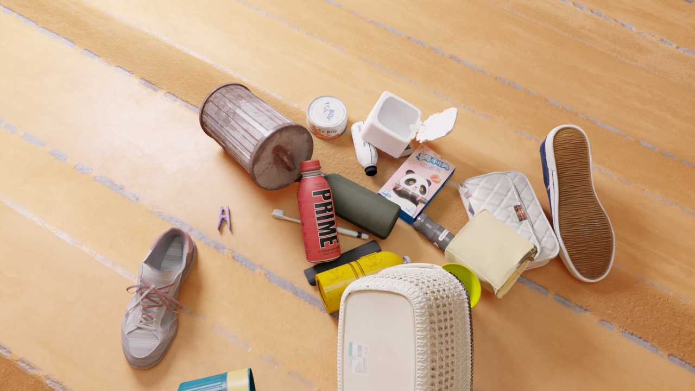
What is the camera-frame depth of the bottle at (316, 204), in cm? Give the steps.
Opposite edges: (310, 159), (325, 262)
True span across the view ~ 18.2 cm
Span in the image = sqrt((325 - 310)**2 + (262 - 159)**2) = 104 px
Focal length ~ 500 px
Depth = focal length * true span / span in the image = 500 * 18.2 / 104 = 87.5 cm
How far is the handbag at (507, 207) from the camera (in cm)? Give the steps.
Opposite edges: (487, 173), (533, 268)
True span across the view ~ 19.8 cm
Span in the image = sqrt((533 - 487)**2 + (268 - 173)**2) = 106 px
Depth = focal length * true span / span in the image = 500 * 19.8 / 106 = 93.4 cm
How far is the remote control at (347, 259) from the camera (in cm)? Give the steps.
Opposite edges: (306, 279), (378, 243)
True span across the view ~ 14.5 cm
Span in the image = sqrt((378 - 306)**2 + (279 - 243)**2) = 80 px
Depth = focal length * true span / span in the image = 500 * 14.5 / 80 = 90.6 cm
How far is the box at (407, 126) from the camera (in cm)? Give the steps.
Opposite edges: (369, 113), (449, 132)
True span across the view ~ 16.3 cm
Span in the image = sqrt((449 - 369)**2 + (132 - 113)**2) = 82 px
Depth = focal length * true span / span in the image = 500 * 16.3 / 82 = 99.4 cm
